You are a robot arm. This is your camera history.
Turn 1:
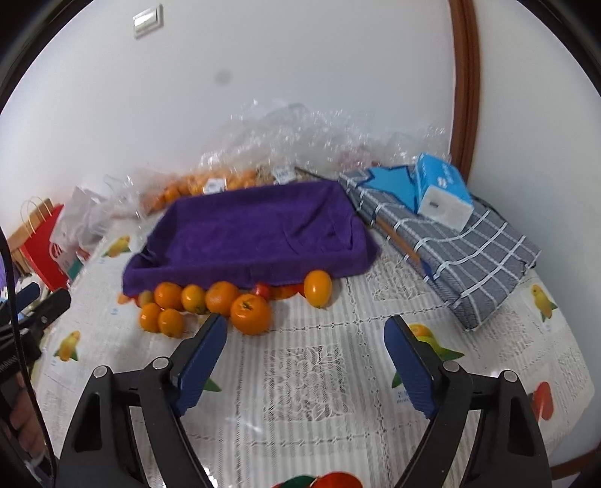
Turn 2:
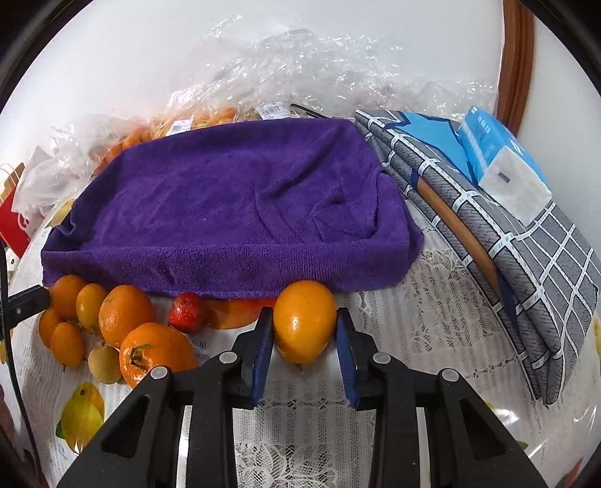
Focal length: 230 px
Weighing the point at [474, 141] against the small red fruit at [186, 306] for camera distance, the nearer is the small red fruit at [186, 306].
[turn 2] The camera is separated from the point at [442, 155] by 18.6 centimetres.
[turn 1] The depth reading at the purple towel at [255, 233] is 35.4 centimetres.
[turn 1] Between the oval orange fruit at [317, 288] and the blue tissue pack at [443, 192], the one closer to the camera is the oval orange fruit.
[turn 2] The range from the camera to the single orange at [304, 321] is 9.8 centimetres.
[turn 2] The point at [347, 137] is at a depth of 21.9 centimetres.
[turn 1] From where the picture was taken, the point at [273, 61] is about 38.4 centimetres away.
